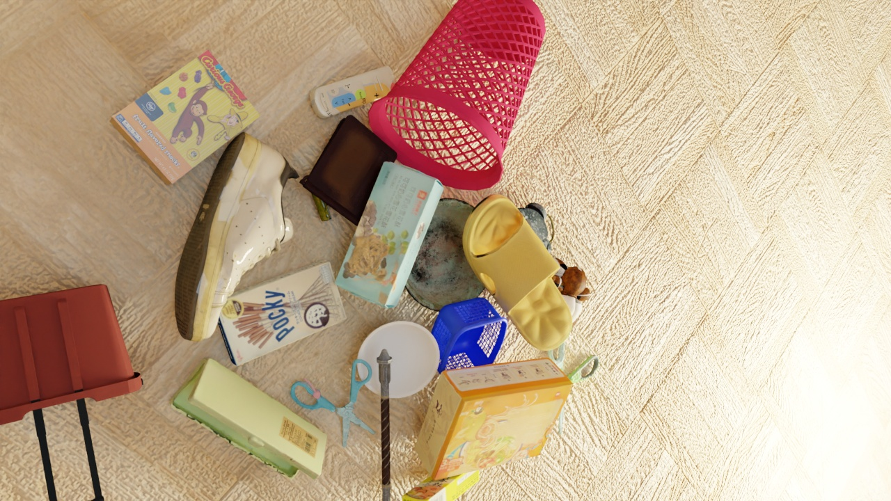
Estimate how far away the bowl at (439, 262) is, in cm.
89.6
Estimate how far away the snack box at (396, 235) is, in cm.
81.6
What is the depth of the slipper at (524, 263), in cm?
89.4
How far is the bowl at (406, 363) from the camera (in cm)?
86.1
